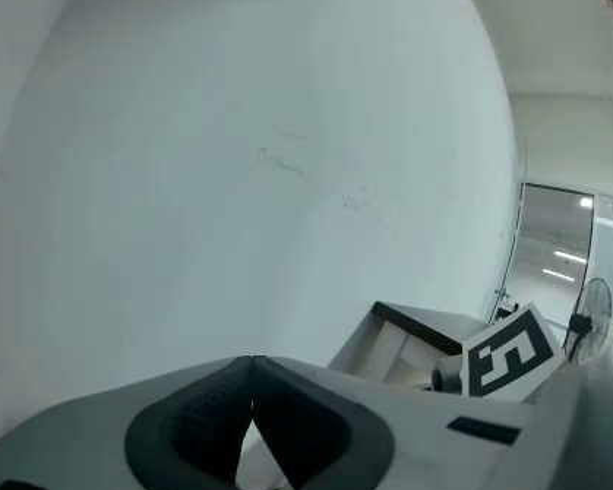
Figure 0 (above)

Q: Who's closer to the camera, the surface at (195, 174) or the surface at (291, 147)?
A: That's the surface at (195, 174).
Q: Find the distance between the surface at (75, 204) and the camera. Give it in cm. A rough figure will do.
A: Roughly 13cm from the viewpoint.
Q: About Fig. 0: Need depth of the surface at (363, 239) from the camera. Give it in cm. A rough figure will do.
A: The surface at (363, 239) sits about 37cm away.
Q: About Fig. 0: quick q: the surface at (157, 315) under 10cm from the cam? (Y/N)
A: N
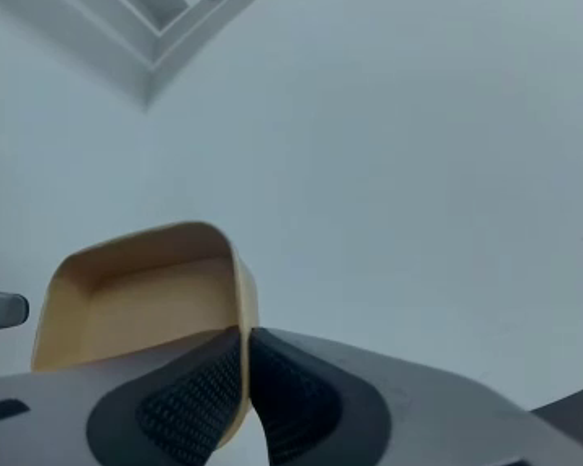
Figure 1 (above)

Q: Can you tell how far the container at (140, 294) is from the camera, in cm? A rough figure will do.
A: Estimated at 15cm.
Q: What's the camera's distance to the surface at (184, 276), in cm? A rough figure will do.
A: Roughly 15cm.
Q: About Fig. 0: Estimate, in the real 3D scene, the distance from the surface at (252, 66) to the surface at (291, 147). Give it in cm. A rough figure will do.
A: About 10cm apart.
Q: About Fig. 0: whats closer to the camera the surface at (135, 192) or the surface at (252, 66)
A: The surface at (135, 192), I think.
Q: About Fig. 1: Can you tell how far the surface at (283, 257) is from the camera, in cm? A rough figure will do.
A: It's roughly 50cm from the lens.
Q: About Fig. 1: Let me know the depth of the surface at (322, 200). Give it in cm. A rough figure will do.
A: 50cm or so.
